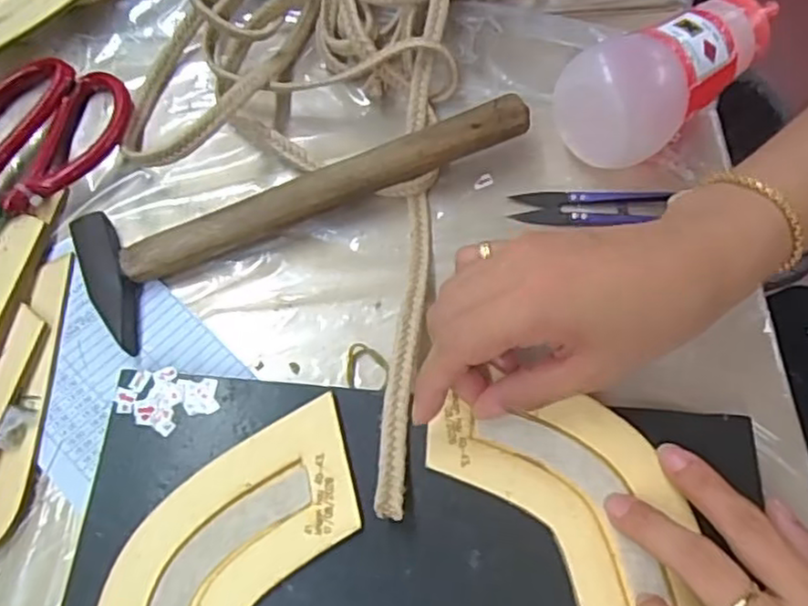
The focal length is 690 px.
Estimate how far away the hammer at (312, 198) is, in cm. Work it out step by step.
Edge pixels: (106, 325), (514, 93)
Physical size across the view ≈ 25.7 cm
Apparent size = √((514 - 106)² + (325 - 93)²) = 469 px
Depth = focal length × physical size / apparent size = 690 × 25.7 / 469 = 37.8 cm
